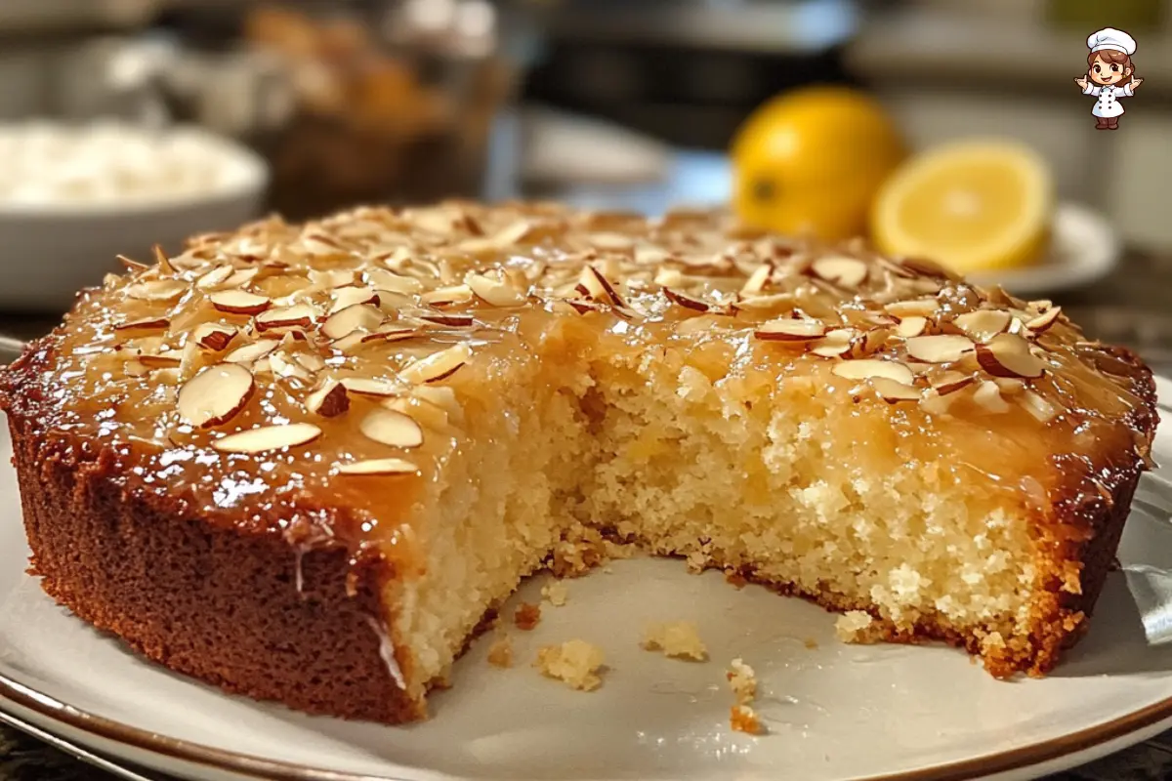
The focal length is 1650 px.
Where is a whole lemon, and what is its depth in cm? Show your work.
Location: (814, 162)
Edges: (732, 203), (893, 122)
Span in pixels = √((893 − 732)² + (203 − 122)²) = 180 px
Actual span ≈ 6.5 cm
Depth = focal length × actual span ÷ span in pixels = 1650 × 6.5 ÷ 180 = 59.6 cm
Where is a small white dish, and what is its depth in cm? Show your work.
Location: (1065, 257)
Edges: (977, 283), (1113, 229)
Span in pixels = √((1113 − 977)² + (283 − 229)²) = 146 px
Actual span ≈ 5.0 cm
Depth = focal length × actual span ÷ span in pixels = 1650 × 5.0 ÷ 146 = 56.5 cm
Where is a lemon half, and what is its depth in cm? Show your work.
Location: (967, 206)
Edges: (871, 216), (1051, 197)
Span in pixels = √((1051 − 871)² + (216 − 197)²) = 181 px
Actual span ≈ 6.1 cm
Depth = focal length × actual span ÷ span in pixels = 1650 × 6.1 ÷ 181 = 55.6 cm
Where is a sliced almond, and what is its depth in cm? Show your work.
Location: (269, 438)
Edges: (212, 446), (320, 431)
Span in pixels = √((320 − 212)² + (446 − 431)²) = 109 px
Actual span ≈ 2.4 cm
Depth = focal length × actual span ÷ span in pixels = 1650 × 2.4 ÷ 109 = 36.3 cm
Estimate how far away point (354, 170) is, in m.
0.59
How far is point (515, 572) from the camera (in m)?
0.39
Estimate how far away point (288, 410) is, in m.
0.36
